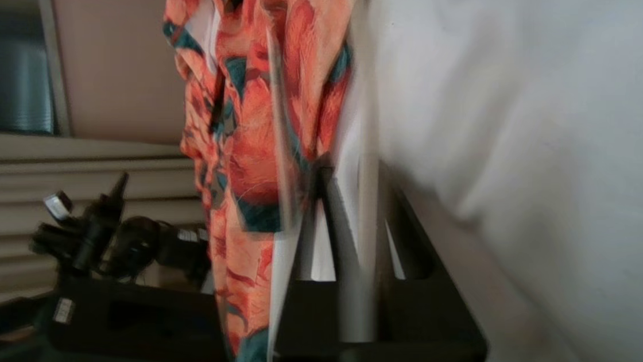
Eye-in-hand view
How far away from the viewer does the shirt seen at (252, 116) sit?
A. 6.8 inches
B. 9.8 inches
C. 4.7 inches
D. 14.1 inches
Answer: B
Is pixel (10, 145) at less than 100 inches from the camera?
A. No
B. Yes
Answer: B
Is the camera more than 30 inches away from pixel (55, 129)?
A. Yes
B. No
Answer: A
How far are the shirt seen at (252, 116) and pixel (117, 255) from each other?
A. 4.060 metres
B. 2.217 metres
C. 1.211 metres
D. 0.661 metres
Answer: D
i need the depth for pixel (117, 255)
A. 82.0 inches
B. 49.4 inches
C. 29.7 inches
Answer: C
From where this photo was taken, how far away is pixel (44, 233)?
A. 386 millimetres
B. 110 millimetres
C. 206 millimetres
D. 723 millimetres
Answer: D
